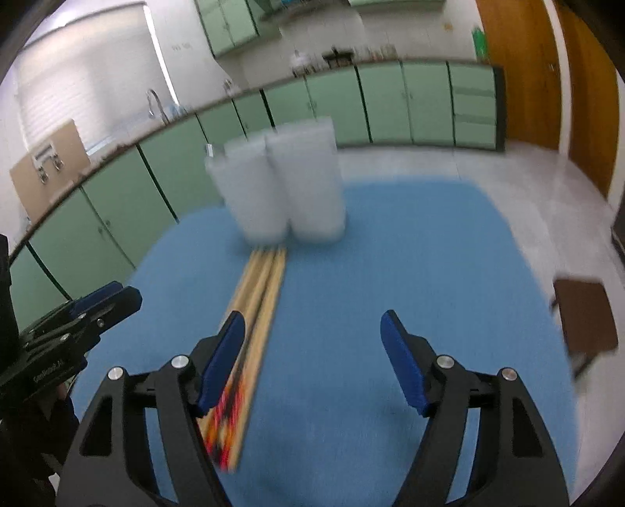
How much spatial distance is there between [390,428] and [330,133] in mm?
244

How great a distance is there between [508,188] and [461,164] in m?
0.420

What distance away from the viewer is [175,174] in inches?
51.30

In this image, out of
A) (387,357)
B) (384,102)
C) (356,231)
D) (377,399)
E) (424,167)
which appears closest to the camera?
(377,399)

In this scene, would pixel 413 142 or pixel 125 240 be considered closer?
pixel 125 240

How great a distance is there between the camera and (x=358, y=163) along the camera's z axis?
5.610 feet

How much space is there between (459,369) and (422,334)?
0.107 metres

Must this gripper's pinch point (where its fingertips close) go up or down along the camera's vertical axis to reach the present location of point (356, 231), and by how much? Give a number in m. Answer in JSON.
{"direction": "up", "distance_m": 0.064}

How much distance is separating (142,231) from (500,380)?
1567mm

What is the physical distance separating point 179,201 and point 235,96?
103.3cm

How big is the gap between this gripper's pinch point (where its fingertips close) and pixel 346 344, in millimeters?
64

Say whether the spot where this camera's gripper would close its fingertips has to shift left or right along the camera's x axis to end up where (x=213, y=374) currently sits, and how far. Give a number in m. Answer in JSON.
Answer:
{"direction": "left", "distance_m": 0.037}

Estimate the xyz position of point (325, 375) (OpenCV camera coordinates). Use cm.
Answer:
(0.9, 9.0, 16.2)

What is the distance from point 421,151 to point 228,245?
185.4 cm

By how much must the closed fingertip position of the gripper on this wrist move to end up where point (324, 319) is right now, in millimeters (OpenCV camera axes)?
(8, 19, 72)

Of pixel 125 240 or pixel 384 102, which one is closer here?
pixel 125 240

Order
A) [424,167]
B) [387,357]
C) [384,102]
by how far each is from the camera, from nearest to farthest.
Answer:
[387,357] < [424,167] < [384,102]

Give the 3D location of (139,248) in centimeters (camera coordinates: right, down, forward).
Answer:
(-104.4, -4.0, 115.9)

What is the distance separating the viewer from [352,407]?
13.9 cm

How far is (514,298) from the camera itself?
0.156 meters

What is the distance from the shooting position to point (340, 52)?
1.538m

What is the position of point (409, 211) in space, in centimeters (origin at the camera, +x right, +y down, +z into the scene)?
(12.2, -5.6, 28.5)

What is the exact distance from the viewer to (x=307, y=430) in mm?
132

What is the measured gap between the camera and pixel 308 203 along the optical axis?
257 mm

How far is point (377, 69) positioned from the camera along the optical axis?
4.570ft

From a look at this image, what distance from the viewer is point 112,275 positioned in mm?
1000

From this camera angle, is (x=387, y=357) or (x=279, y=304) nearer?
(x=387, y=357)
